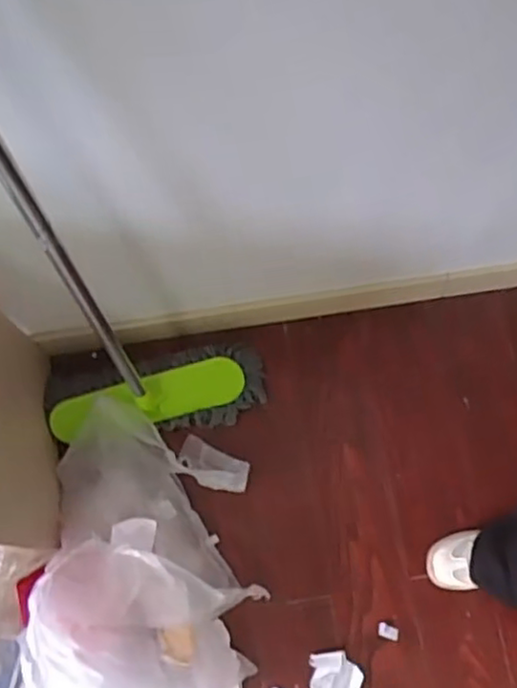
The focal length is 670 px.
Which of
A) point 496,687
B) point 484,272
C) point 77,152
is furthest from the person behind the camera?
point 484,272

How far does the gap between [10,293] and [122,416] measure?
0.284m

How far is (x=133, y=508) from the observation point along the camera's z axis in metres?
1.214

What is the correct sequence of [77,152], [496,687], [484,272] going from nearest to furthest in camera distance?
[77,152] < [496,687] < [484,272]

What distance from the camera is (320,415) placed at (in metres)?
1.276

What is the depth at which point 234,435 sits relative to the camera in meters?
1.266

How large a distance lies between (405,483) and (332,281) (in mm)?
409

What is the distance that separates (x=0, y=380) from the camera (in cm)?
121.3

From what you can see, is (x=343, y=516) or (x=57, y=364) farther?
(x=57, y=364)

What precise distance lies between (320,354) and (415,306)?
217mm

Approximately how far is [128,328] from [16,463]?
0.317 metres

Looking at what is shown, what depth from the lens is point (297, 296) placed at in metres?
1.297

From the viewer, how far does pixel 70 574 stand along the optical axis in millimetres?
1090

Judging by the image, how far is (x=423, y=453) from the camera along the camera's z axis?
4.125 feet

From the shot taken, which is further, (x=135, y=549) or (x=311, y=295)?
(x=311, y=295)

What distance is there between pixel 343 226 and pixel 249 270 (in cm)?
18.5

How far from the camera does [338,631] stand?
1166mm

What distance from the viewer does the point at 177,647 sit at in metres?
1.103

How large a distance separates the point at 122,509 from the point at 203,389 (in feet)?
0.878

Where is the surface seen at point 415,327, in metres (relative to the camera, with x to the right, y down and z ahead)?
(0.315, -0.032, 1.332)

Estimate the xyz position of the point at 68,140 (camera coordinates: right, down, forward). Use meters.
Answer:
(-0.249, -0.265, 0.955)

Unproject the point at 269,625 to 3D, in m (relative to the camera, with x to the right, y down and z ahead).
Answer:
(0.019, 0.511, 1.169)
